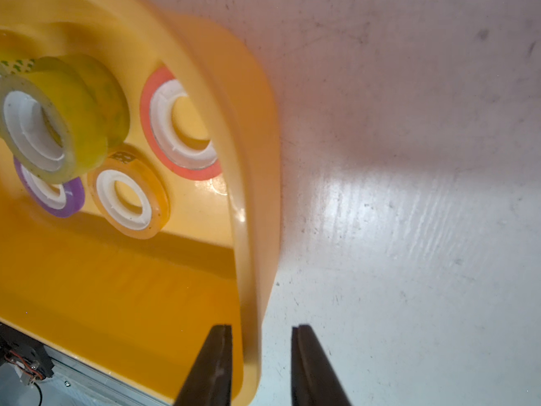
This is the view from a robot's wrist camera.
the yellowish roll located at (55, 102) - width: 5.3 centimetres
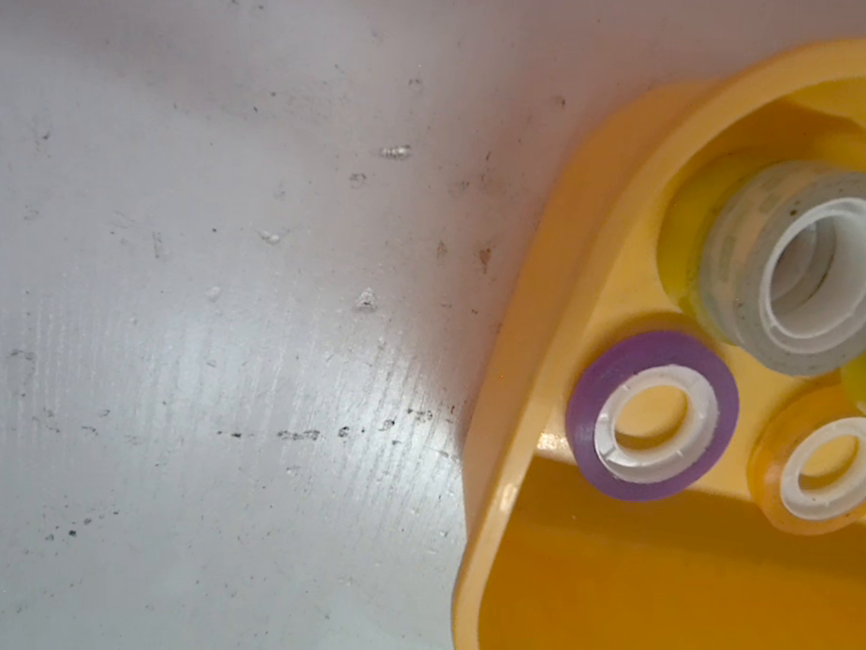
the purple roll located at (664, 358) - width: 5.3 centimetres
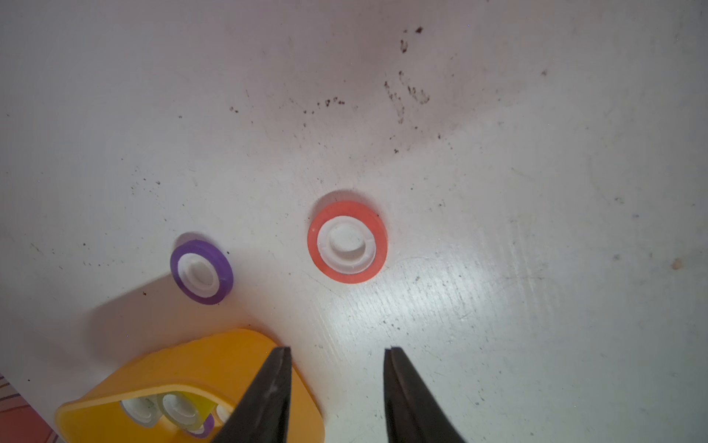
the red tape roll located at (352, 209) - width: 5.5 centimetres
